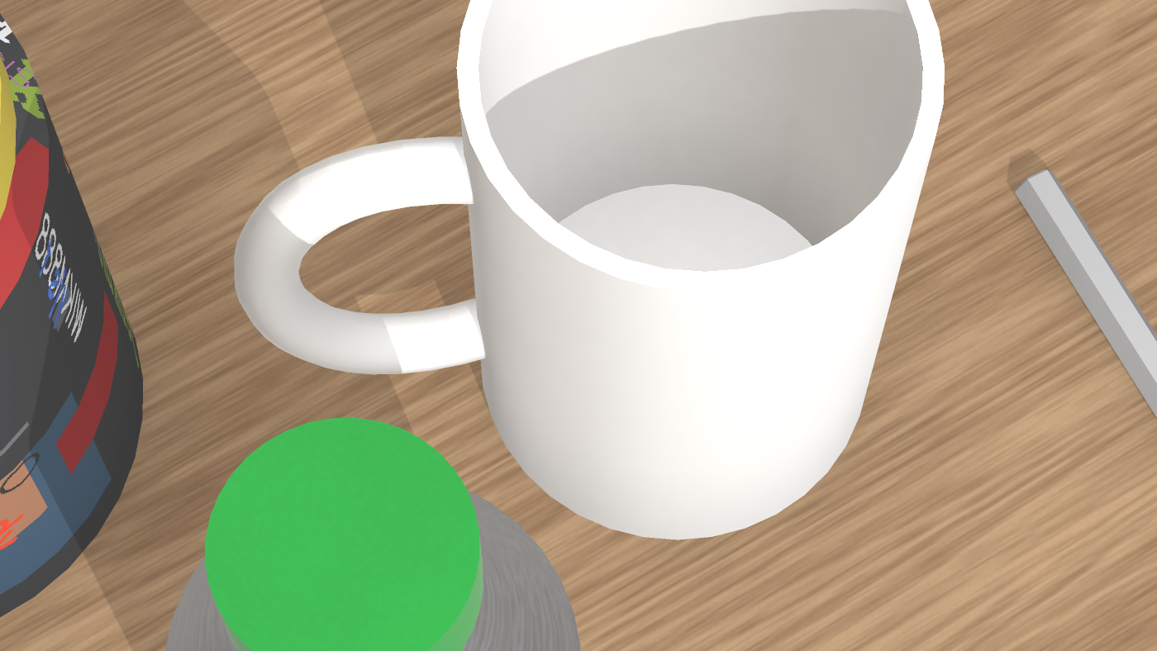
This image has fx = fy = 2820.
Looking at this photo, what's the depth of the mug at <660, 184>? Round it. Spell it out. Twenty inches
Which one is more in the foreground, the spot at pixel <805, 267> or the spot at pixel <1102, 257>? The spot at pixel <805, 267>
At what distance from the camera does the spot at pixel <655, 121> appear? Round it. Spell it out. Nineteen inches
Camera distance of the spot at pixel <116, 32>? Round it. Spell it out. Twenty inches
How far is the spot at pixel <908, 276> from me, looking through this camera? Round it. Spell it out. Twenty inches
